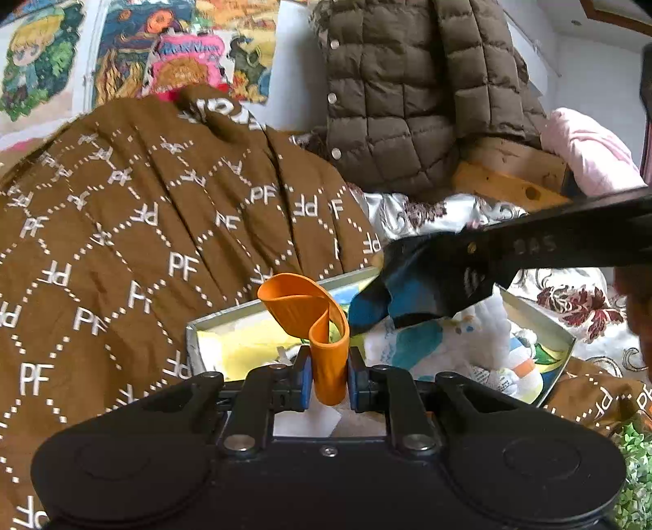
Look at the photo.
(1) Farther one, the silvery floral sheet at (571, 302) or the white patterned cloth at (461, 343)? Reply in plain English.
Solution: It's the silvery floral sheet.
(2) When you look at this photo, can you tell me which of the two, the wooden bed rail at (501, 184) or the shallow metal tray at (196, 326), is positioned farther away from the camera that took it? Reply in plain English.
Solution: The wooden bed rail is further.
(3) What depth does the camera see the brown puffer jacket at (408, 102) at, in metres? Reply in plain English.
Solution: Looks like 0.560 m.
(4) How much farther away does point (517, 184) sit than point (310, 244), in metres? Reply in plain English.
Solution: My estimate is 0.106 m.
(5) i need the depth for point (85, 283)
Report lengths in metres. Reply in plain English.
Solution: 0.217 m from the camera.
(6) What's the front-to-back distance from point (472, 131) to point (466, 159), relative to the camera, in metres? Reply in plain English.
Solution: by 0.097 m
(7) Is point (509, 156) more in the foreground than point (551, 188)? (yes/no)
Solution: no
